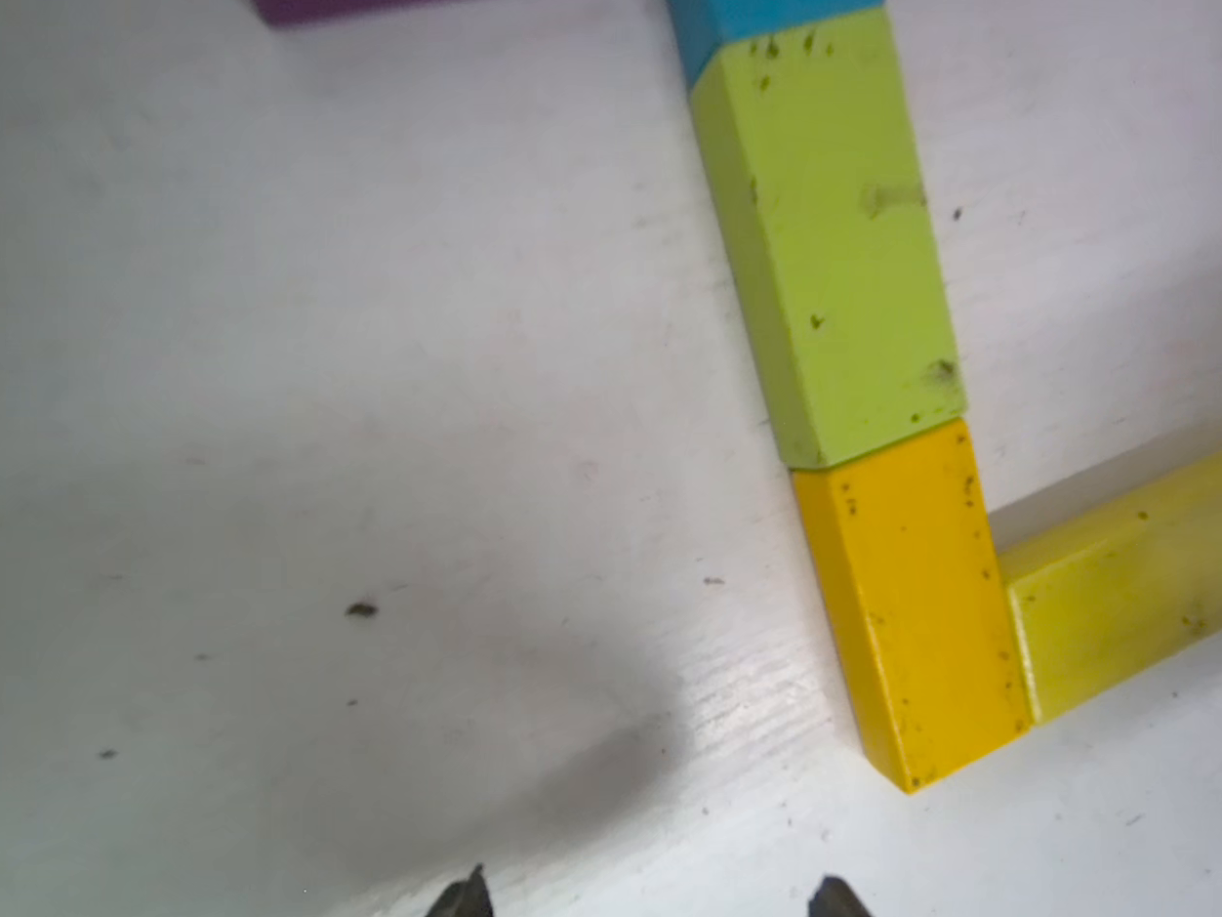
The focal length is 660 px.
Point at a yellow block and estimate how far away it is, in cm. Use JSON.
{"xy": [1199, 547], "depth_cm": 12.8}
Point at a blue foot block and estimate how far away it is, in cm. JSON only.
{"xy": [730, 2], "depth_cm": 9.4}
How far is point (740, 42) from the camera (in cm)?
9.5
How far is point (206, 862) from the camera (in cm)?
10.6
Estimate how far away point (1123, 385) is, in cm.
13.5
